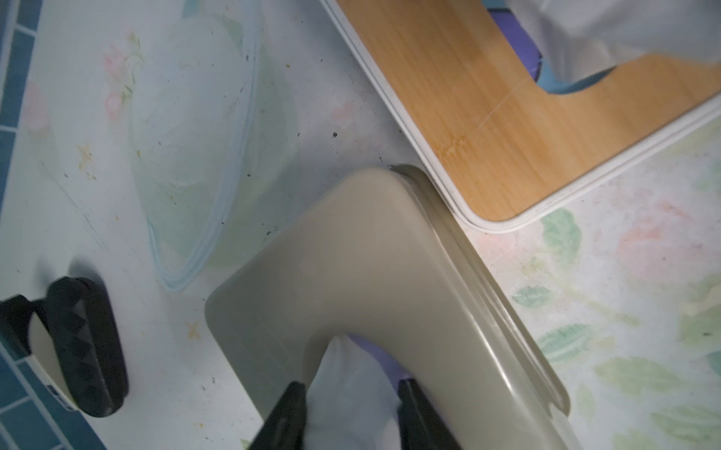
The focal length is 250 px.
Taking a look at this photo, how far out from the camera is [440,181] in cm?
11.0

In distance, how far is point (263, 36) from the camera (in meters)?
0.190

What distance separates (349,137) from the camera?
181 millimetres

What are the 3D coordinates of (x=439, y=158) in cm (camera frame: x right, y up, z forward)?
(3.7, 3.3, 10.8)

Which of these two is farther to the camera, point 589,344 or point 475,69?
point 589,344

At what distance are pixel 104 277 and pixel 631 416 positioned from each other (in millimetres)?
492

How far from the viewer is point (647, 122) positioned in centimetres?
8.6

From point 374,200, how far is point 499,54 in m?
0.070

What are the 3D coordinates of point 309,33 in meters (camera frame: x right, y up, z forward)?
(-0.030, 0.137, 0.178)

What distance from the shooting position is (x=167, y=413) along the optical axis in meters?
0.303

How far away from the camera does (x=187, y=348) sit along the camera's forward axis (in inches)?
10.76

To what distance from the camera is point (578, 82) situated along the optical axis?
90 mm

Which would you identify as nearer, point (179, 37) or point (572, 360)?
point (572, 360)

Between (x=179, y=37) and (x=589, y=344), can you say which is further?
(x=179, y=37)

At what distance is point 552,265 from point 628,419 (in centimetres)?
9.9

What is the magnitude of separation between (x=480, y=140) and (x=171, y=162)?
26.3 centimetres

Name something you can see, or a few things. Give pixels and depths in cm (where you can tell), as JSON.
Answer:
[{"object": "white tissue paper", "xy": [351, 366]}, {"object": "beige tissue box", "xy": [374, 264], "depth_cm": 9.6}]

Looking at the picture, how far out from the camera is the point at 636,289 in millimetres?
143
